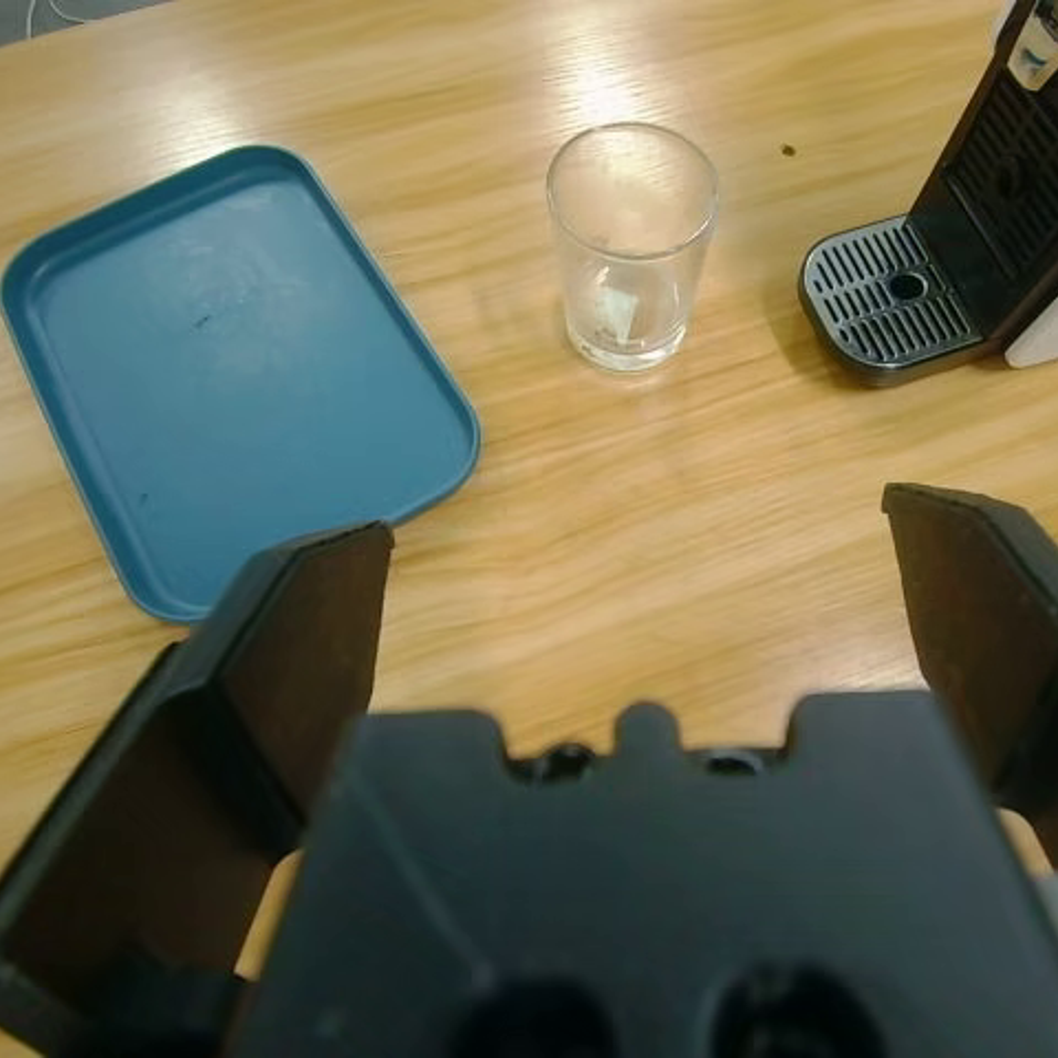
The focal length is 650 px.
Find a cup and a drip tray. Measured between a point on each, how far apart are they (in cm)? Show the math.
Cup: at (635, 199), depth ≈ 31.4 cm
Drip tray: at (880, 298), depth ≈ 33.2 cm
Offset across the image ≈ 13.1 cm
Depth offset = 33.2 − 31.4 = 1.8 cm
Straight-line distance = √(offset across the image² + depth offset²) = √(13.1² + 1.8²) = 13.2 cm
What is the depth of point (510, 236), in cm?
36.2
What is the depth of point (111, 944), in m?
0.061
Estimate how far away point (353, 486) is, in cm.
31.2
